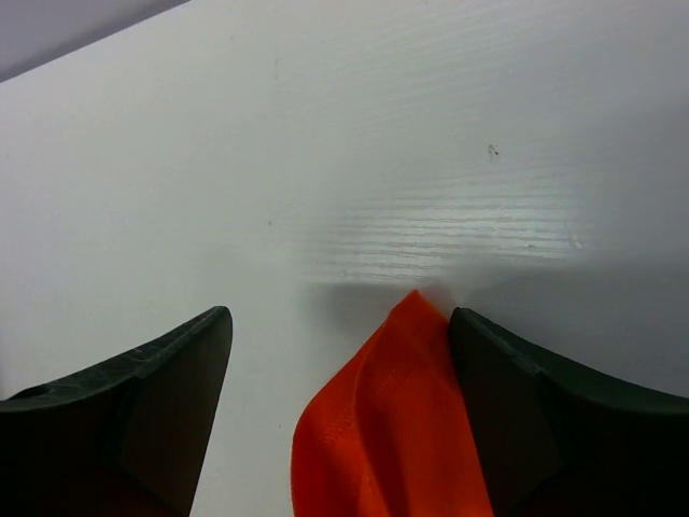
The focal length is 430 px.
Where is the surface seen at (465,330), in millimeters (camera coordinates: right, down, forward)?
(37, 22, 127)

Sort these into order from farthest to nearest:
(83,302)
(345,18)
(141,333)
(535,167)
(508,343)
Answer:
(83,302), (141,333), (345,18), (535,167), (508,343)

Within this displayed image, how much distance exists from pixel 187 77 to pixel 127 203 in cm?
7.9

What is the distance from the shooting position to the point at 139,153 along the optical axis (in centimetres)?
22.6

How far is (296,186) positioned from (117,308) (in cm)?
14.5

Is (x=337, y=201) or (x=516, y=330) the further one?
(x=337, y=201)

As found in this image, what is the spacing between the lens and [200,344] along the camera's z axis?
11.6cm

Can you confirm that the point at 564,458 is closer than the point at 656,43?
Yes

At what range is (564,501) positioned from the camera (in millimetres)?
71

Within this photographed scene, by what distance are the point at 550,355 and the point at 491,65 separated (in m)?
0.093

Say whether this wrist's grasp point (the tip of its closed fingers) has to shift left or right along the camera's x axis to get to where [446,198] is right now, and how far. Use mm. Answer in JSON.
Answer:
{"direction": "right", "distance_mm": 39}

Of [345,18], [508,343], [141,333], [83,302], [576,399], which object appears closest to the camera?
[576,399]

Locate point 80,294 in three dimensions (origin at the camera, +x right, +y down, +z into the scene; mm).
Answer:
(-166, 24, 266)

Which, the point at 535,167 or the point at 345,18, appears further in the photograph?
the point at 345,18

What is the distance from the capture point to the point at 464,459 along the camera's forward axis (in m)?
0.139

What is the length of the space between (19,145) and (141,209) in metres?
0.139

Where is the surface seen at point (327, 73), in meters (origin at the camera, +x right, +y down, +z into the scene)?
(-0.006, -0.072, 0.165)

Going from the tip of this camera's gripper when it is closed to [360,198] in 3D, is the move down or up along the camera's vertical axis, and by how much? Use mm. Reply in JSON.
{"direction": "up", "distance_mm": 41}

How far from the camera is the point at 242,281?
0.195 metres

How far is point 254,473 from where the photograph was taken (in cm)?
20.1

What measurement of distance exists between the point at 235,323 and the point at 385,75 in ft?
0.415

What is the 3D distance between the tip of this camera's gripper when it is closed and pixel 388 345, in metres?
0.023

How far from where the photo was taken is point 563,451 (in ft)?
0.228

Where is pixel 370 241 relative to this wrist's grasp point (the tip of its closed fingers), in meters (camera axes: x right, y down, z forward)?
(0.014, -0.025, 0.012)

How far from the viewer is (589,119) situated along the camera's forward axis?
12.3cm

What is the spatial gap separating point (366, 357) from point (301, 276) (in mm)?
45

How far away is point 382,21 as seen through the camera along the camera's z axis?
0.152 meters
